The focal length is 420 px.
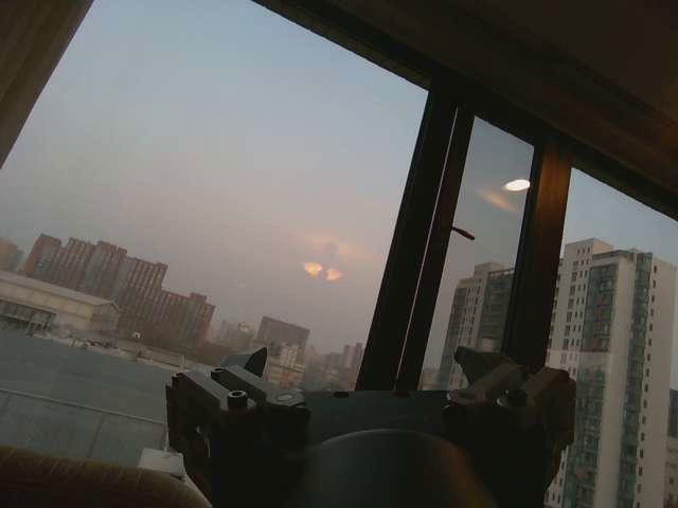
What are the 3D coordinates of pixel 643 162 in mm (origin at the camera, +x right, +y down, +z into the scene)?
(816, -265, 1124)

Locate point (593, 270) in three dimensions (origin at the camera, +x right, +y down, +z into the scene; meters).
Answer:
(0.686, 0.028, 1.133)

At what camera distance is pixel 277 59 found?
0.961 m

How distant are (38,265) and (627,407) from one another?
142.7cm

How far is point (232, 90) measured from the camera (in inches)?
36.33

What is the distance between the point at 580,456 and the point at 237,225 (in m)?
1.017

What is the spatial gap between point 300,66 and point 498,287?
2.338 feet

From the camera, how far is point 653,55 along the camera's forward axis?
2.981 feet

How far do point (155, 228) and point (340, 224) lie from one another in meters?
0.391

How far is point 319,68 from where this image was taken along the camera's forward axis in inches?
38.91

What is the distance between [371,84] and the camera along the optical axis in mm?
1022

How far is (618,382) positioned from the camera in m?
1.114

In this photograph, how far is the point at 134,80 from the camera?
2.845 ft

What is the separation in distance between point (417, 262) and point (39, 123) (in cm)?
83.5

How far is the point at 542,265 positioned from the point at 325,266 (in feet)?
1.809

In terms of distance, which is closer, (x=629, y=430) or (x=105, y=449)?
(x=105, y=449)

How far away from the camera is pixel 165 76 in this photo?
886 millimetres

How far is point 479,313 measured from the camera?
101.1cm

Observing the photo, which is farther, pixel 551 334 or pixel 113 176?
pixel 551 334

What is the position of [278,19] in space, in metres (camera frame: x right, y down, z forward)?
(-0.147, -0.563, 0.974)
